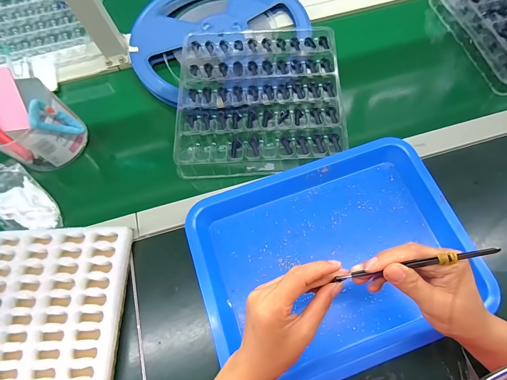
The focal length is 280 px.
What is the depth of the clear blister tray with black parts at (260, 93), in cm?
45.4
